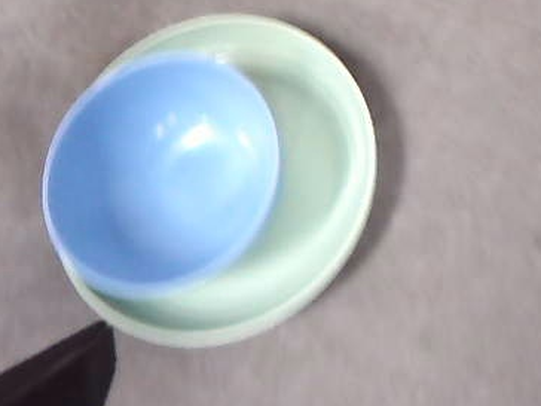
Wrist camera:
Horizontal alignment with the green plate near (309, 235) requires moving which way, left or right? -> That's left.
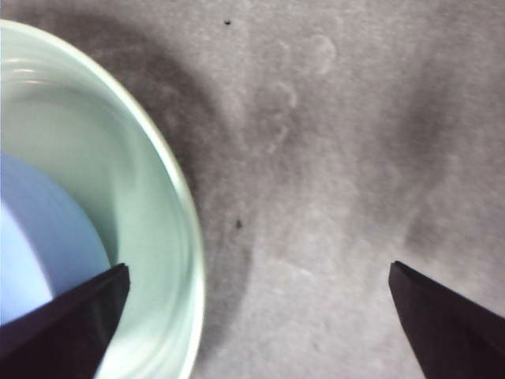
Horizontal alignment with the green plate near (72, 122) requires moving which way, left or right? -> That's left.
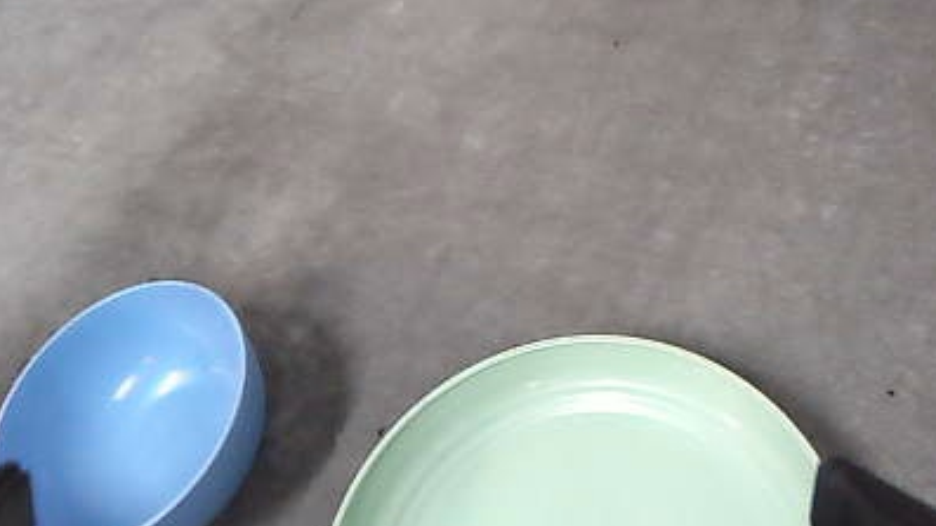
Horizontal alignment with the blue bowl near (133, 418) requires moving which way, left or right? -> That's left.
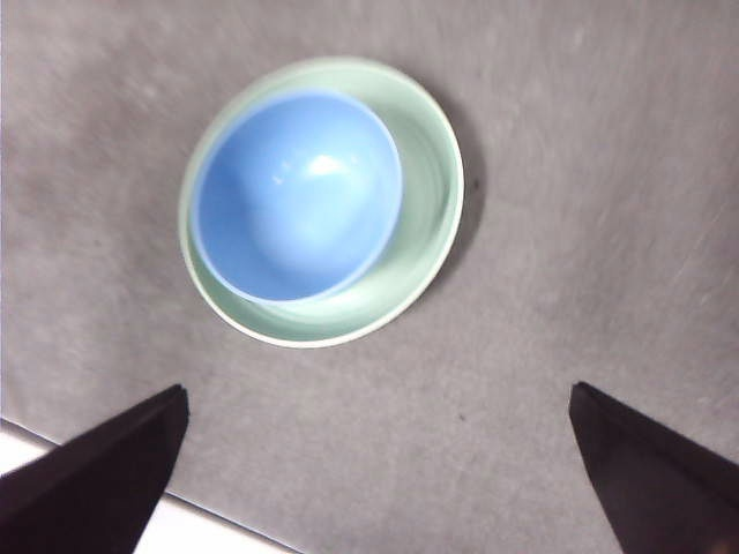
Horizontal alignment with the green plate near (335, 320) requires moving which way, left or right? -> That's left.
